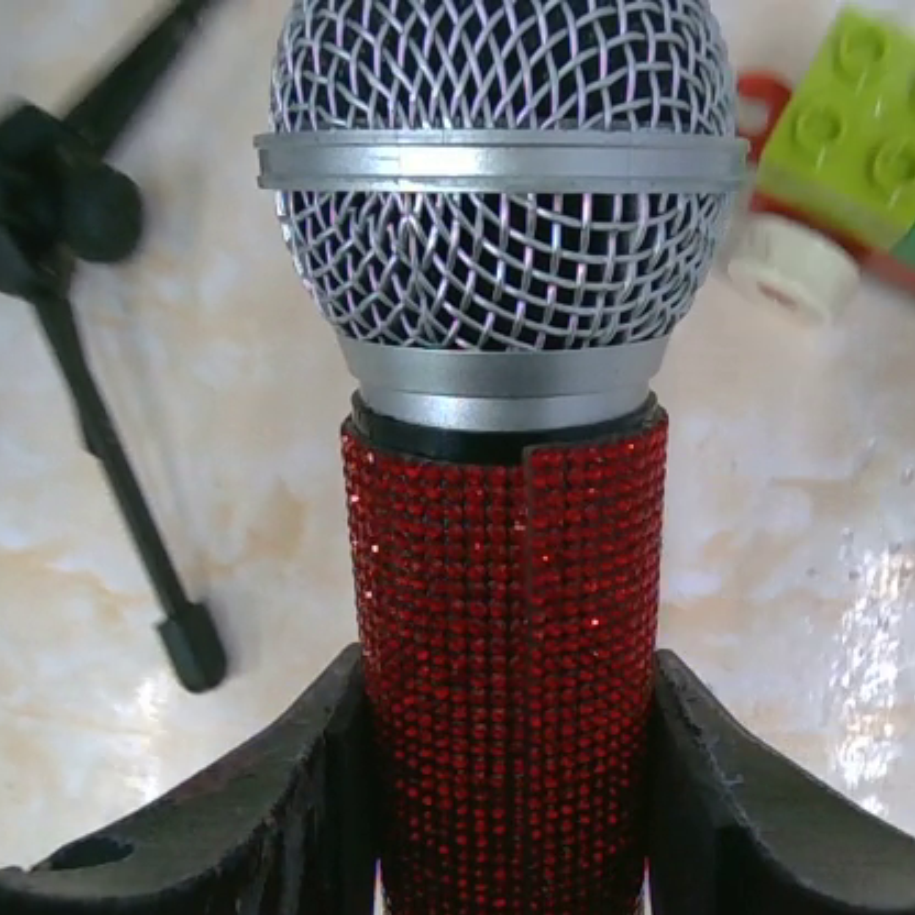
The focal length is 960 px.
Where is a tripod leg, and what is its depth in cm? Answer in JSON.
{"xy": [192, 643], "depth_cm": 23.7}
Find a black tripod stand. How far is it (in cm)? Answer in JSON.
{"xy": [18, 185], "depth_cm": 20.9}
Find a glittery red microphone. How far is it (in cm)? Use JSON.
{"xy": [502, 155], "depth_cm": 8.4}
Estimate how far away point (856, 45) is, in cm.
17.7
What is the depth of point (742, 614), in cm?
23.1
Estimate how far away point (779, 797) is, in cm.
8.8
